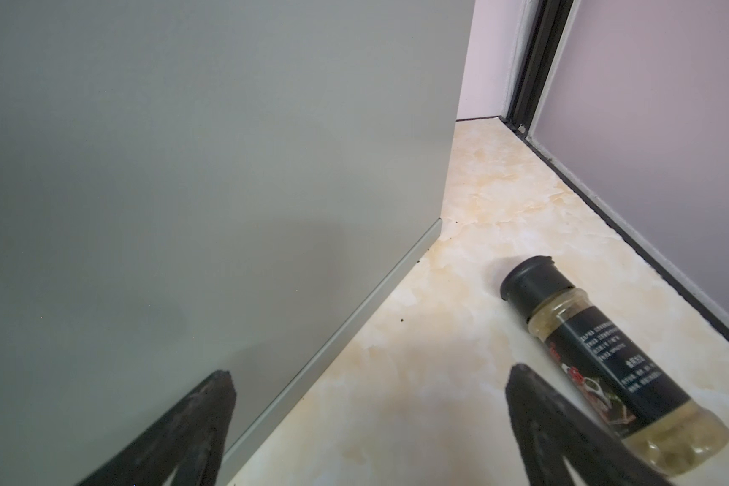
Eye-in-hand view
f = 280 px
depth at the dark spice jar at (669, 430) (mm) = 126
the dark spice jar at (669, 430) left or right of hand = right
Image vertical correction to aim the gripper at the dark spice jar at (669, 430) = down
